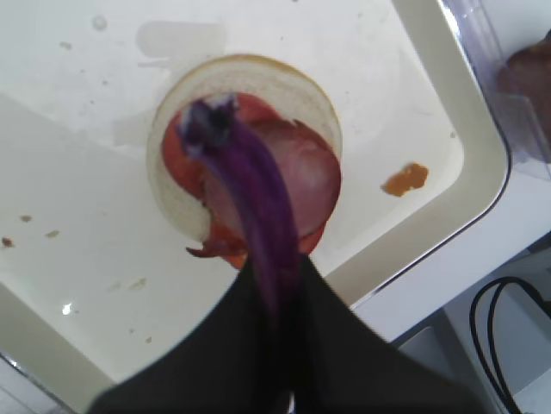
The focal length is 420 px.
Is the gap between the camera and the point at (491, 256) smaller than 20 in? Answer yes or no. yes
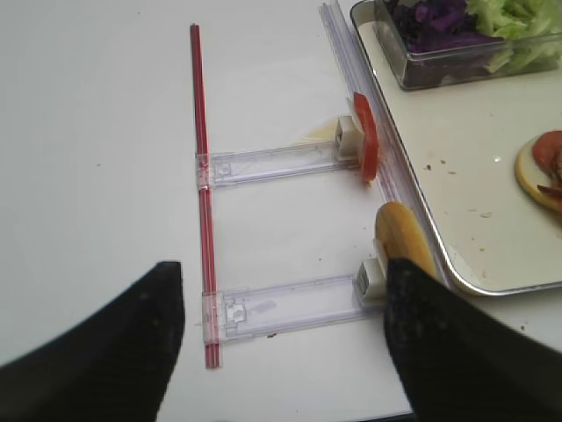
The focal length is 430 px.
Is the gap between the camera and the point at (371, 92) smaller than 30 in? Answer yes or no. yes
